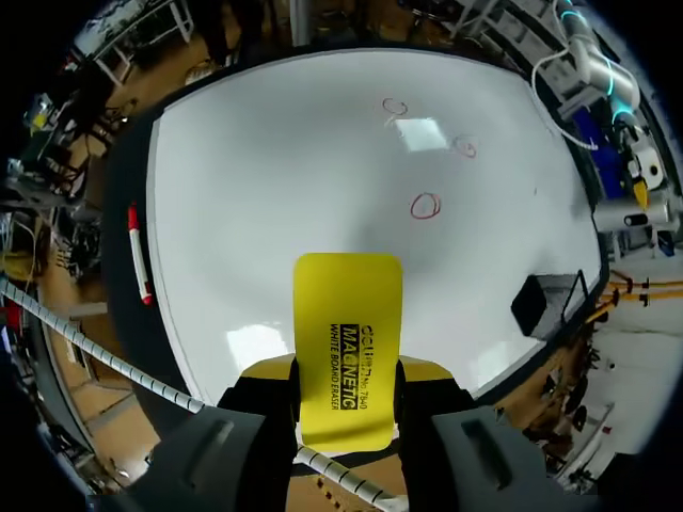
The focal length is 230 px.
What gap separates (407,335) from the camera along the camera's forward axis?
23.7cm

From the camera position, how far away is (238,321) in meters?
0.219

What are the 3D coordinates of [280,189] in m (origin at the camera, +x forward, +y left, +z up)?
(0.234, 0.075, 0.080)

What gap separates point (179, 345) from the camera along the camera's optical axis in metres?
0.208

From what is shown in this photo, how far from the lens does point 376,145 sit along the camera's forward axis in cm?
24.9

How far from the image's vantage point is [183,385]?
204 mm

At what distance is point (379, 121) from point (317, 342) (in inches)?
10.95

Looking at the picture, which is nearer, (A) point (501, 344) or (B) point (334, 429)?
(B) point (334, 429)

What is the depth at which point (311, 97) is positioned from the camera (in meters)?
0.247

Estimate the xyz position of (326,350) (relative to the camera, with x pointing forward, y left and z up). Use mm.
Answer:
(87, 9, -37)

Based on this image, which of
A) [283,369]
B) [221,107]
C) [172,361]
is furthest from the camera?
[221,107]

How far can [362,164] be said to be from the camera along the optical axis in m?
0.245

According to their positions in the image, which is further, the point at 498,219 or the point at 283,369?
the point at 498,219

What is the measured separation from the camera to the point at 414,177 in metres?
0.251

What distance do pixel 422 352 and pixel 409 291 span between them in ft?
0.248

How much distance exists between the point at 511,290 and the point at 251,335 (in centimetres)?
34.2

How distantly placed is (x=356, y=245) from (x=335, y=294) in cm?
15.1

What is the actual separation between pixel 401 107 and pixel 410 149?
77 millimetres

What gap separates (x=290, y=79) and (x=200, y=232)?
25.4 centimetres

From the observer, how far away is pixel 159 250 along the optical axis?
0.213m

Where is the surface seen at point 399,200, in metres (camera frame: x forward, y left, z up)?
(0.247, -0.060, 0.070)

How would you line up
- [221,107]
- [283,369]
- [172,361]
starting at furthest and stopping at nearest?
1. [221,107]
2. [172,361]
3. [283,369]
